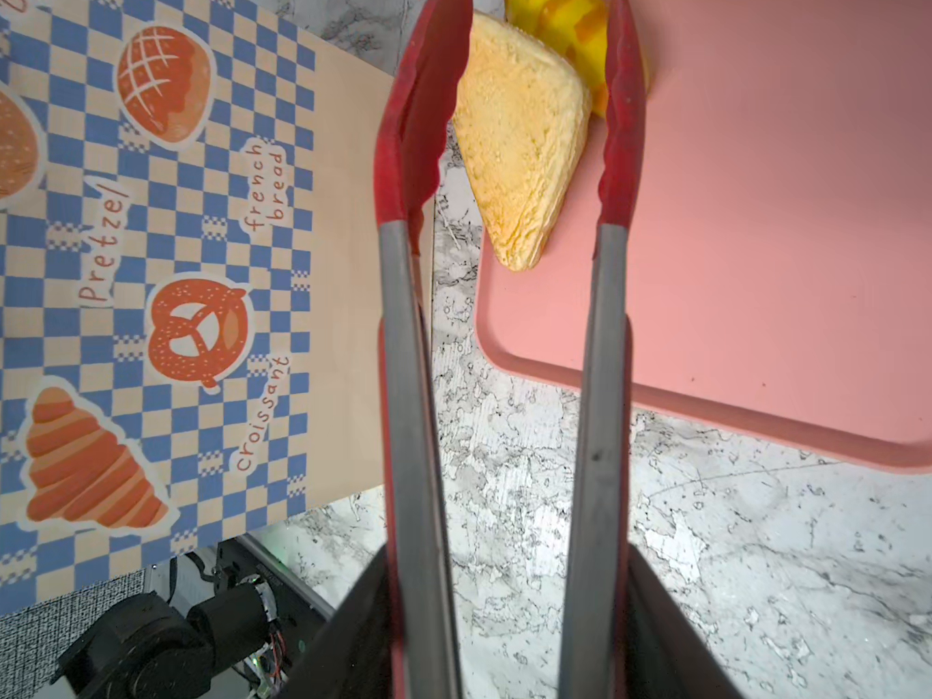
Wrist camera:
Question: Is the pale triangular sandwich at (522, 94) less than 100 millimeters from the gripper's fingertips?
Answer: No

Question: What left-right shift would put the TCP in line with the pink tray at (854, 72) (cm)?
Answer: Right: 16.8 centimeters

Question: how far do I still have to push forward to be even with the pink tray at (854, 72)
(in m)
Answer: 0.180 meters

